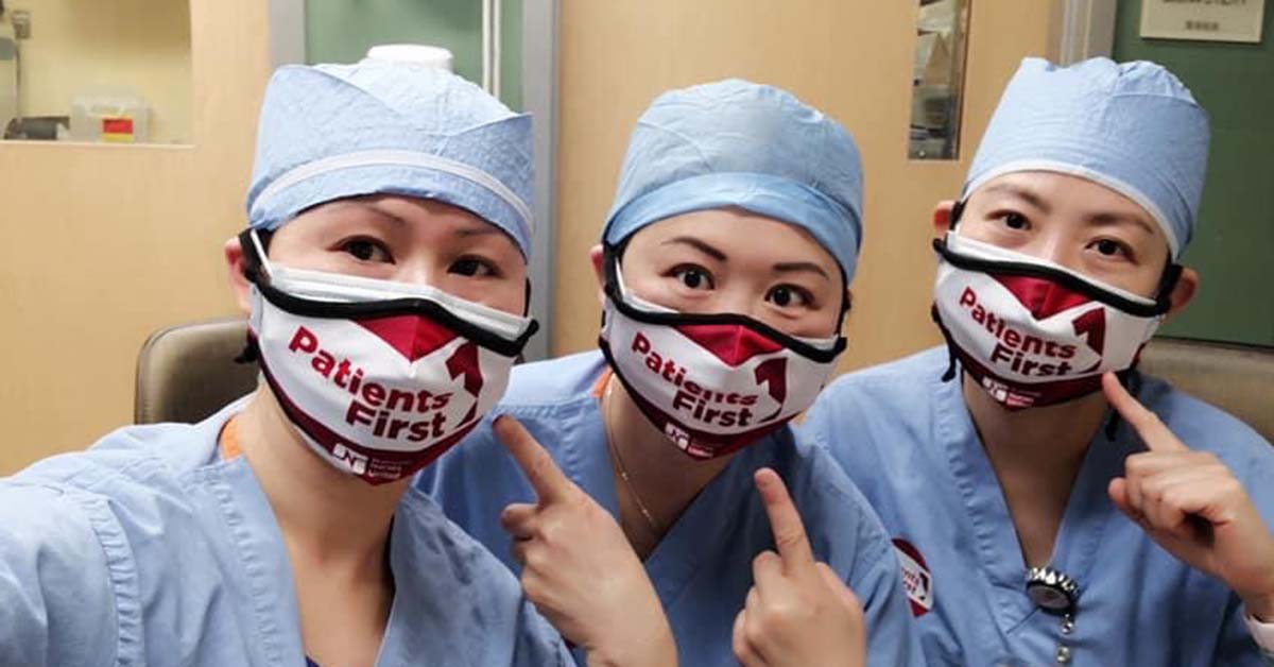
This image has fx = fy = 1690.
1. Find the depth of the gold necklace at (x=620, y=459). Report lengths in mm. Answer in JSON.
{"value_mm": 1192}
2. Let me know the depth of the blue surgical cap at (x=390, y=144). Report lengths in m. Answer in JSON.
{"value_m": 0.945}
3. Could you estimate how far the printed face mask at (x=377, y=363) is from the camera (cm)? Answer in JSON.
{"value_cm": 92.1}
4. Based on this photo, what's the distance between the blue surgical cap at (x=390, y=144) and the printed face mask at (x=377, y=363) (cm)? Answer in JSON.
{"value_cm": 12.5}
